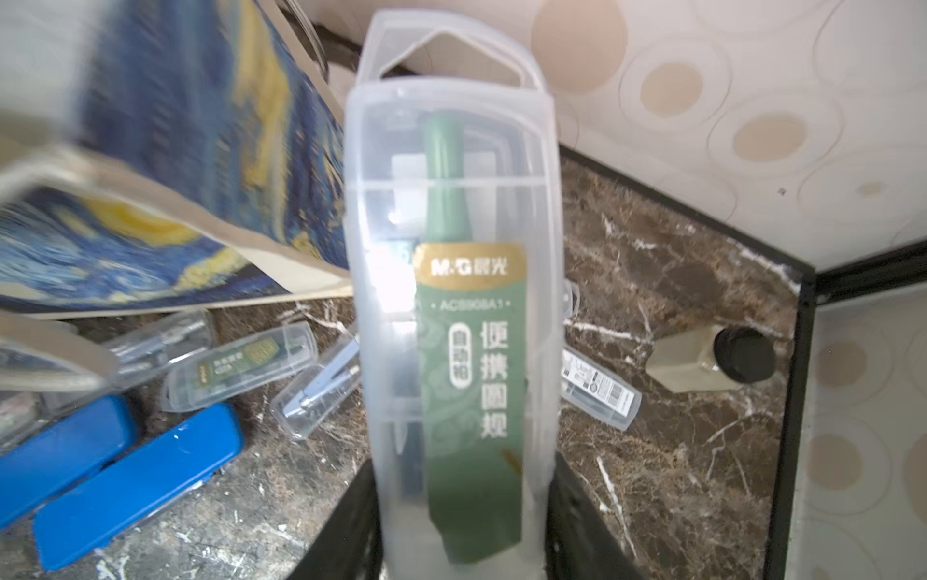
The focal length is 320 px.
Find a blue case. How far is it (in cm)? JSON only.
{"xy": [136, 486], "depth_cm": 27.2}
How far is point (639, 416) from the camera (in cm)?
34.0
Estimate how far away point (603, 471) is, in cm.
32.2
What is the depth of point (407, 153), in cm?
6.3
